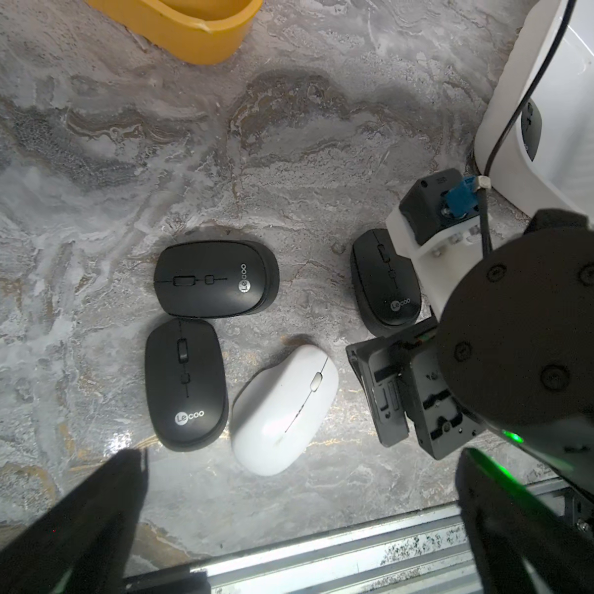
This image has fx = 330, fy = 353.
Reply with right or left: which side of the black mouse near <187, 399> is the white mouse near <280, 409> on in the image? right
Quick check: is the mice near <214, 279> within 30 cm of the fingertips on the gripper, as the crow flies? yes
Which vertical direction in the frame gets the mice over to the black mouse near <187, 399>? down
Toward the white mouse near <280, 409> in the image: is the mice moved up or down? down
